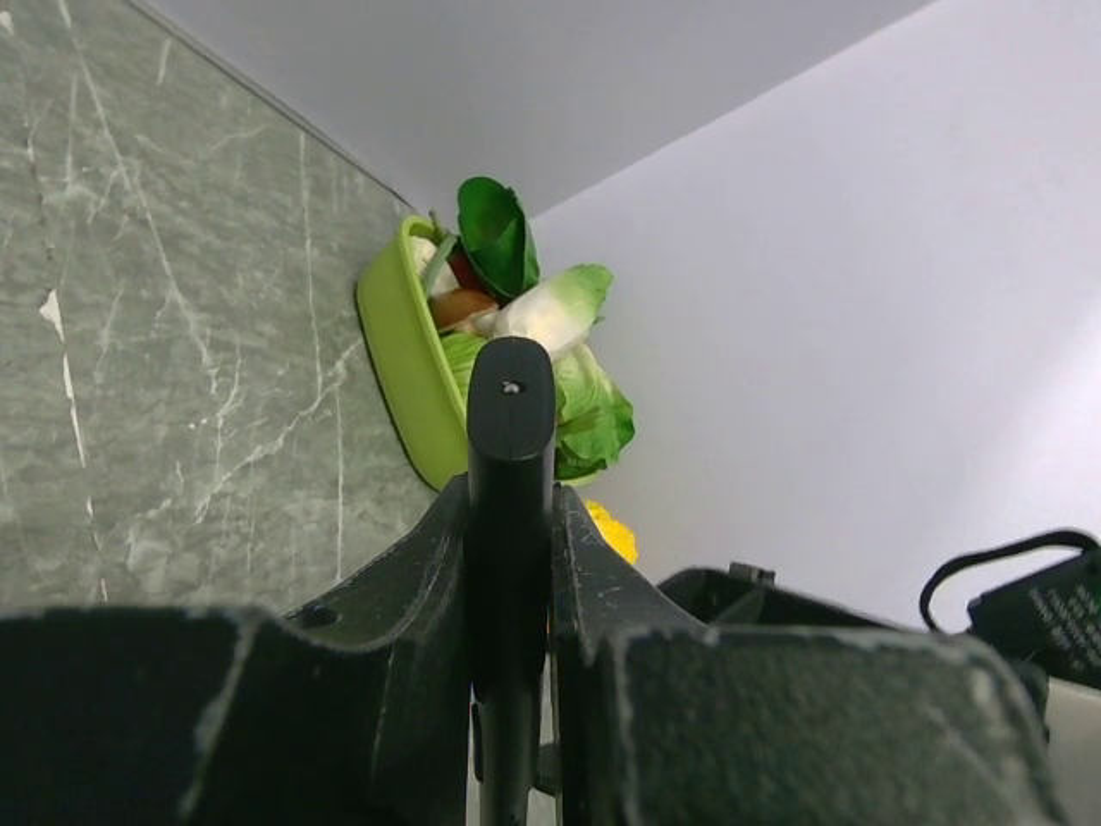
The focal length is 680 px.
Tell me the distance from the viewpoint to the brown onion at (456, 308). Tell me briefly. Approximately 62.5 cm.
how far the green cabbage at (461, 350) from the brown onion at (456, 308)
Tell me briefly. Straight line: 6.1 cm.
